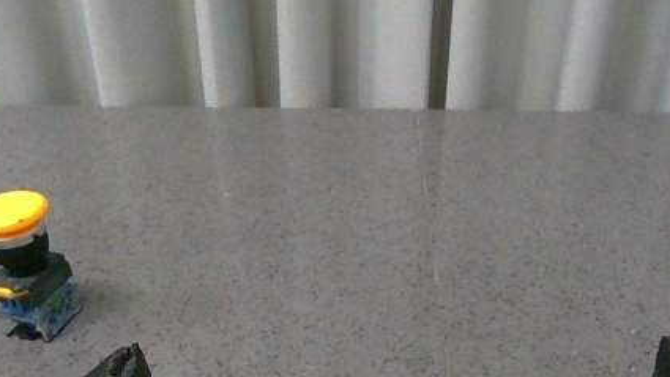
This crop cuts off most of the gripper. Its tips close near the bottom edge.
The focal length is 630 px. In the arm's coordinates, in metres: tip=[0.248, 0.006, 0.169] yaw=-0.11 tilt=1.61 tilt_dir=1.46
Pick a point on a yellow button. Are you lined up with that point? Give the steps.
Yellow button: pixel (21, 262)
Going straight down, the gripper lands: below the picture
Gap right in the picture ≈ -0.172 m
Gap up in the picture ≈ 0.194 m
Picture right, in the arm's axes = (cos(yaw), sin(yaw)) = (cos(-0.11), sin(-0.11)) = (0.994, -0.110)
Picture up, in the arm's axes = (-sin(yaw), cos(yaw)) = (0.110, 0.994)
Move = gap right × picture right + gap up × picture up = -0.172 × (0.994, -0.110) + 0.194 × (0.110, 0.994) = (-0.150, 0.212) m
Goal = tip + move = (0.248, 0.006) + (-0.150, 0.212) = (0.098, 0.218) m
Length of the move = √((-0.150)² + 0.212²) = 0.260 m
Lined up (within 0.02 m)? 0.260 ≥ 0.02, so no
